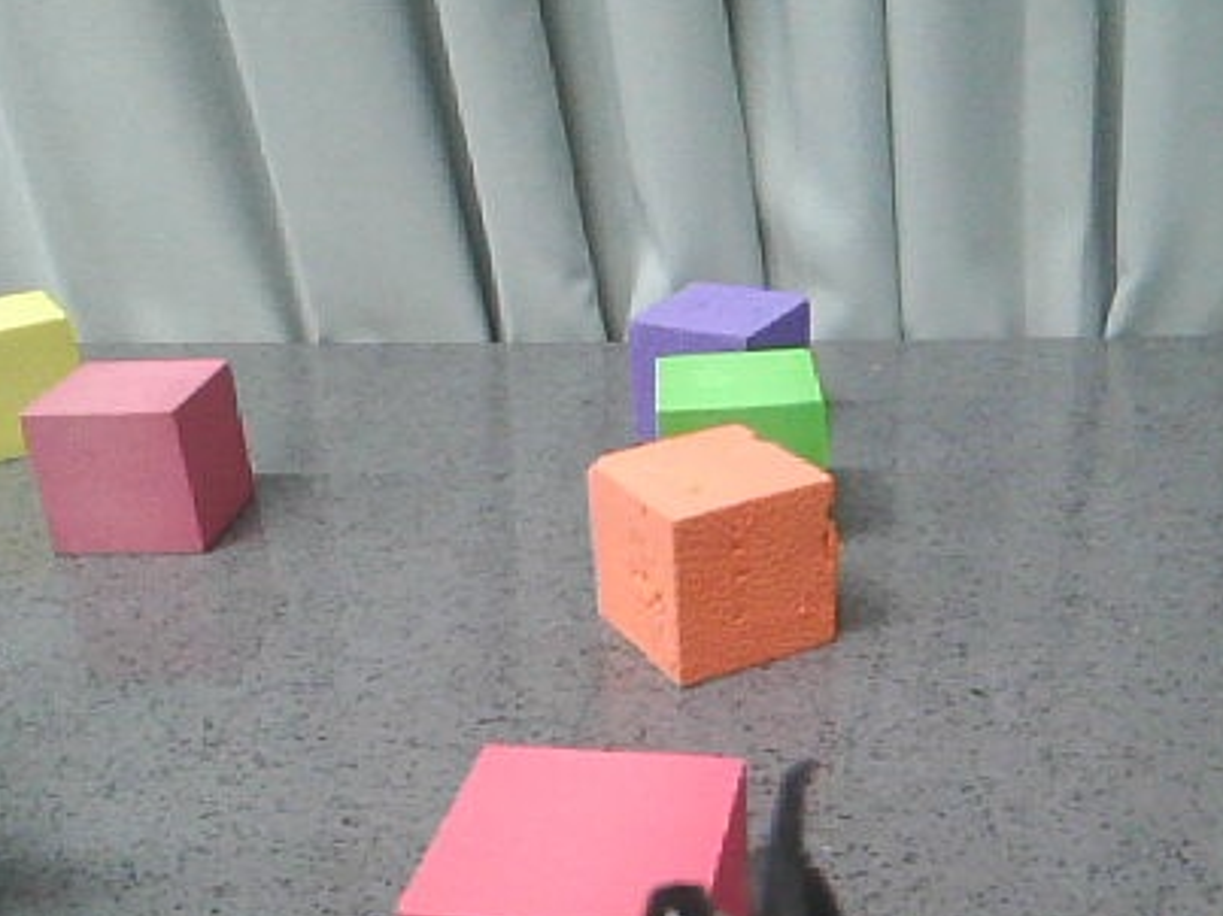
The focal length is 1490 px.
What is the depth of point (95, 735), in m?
0.473
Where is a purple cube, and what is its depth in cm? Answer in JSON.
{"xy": [705, 316], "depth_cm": 64.4}
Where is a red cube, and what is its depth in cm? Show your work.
Location: (138, 450)
Opposite edges: (32, 460), (248, 453)
Size in the image = sqrt((248 - 32)^2 + (460 - 453)^2) = 216 px
True size: about 8.3 cm
Depth = focal length * true size / size in the image = 1490 * 8.3 / 216 = 57.3 cm
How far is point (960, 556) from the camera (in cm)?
55.6
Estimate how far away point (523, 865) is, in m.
0.306
